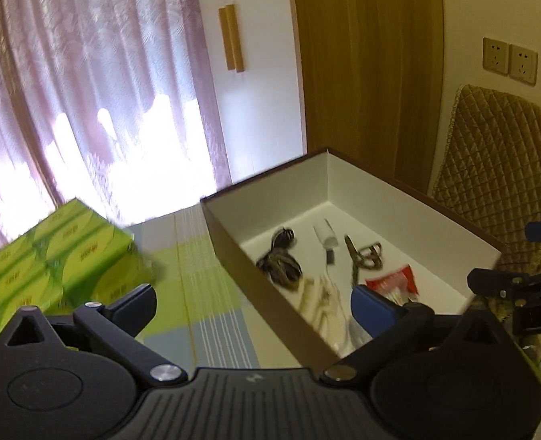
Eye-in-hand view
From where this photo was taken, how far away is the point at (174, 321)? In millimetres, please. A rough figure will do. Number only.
381
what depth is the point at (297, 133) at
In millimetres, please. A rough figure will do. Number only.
665
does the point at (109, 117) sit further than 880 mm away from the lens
Yes
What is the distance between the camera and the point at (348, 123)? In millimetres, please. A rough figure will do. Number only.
654
